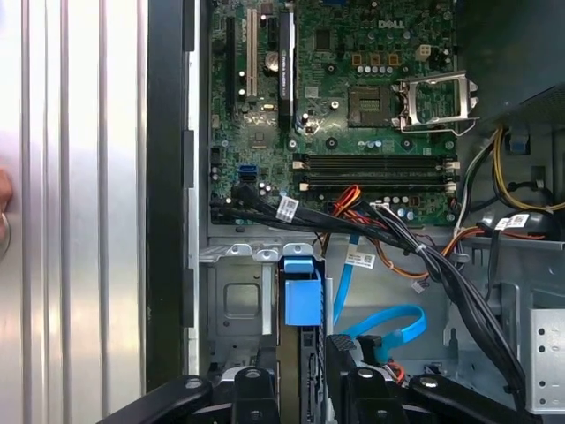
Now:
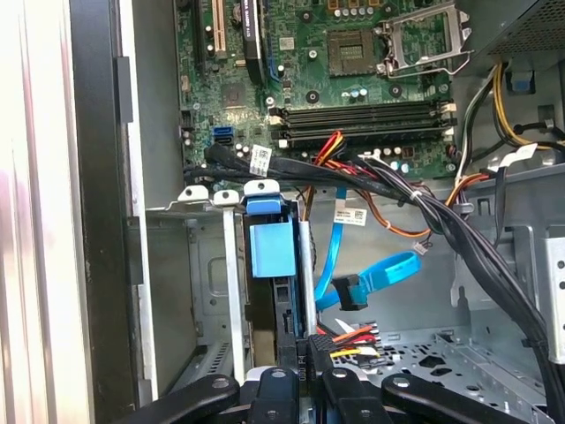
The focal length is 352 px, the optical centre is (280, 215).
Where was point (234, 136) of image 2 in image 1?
[257, 174]
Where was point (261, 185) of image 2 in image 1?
[298, 248]
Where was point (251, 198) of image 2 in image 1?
[288, 257]
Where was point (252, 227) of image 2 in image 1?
[287, 282]
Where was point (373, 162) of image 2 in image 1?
[384, 212]
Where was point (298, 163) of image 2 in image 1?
[320, 214]
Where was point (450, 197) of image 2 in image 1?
[449, 246]
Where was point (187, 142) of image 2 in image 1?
[215, 177]
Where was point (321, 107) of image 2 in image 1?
[339, 154]
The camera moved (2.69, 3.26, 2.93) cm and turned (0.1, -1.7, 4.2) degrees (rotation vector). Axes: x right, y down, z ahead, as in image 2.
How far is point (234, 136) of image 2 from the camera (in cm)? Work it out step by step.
Same point in image 1: (257, 174)
Lens distortion: small
Without the rotation = (257, 174) rotated by (-0.1, 1.7, -4.2) degrees = (265, 176)
Shift in y = 176 - 136 = 40 px
Pixels from centre = 176 - 215 = -39 px
Depth = (focal length * move down - pixels from centre * move ahead) / shift = (352 * 3.26 - (-39) * 2.93) / 40 = (1147.52 - (-114.27)) / 40 = 1261.79 / 40 = 31.5 cm
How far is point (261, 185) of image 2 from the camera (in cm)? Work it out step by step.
Same point in image 1: (298, 248)
Lens distortion: small
Without the rotation = (298, 248) rotated by (-0.1, 1.7, -4.2) degrees = (311, 247)
Shift in y = 247 - 185 = 62 px
Pixels from centre = 247 - 215 = 32 px
Depth = (focal length * move down - pixels from centre * move ahead) / shift = (352 * 3.26 - 32 * 2.93) / 62 = (1147.52 - 93.76) / 62 = 1053.76 / 62 = 17.0 cm
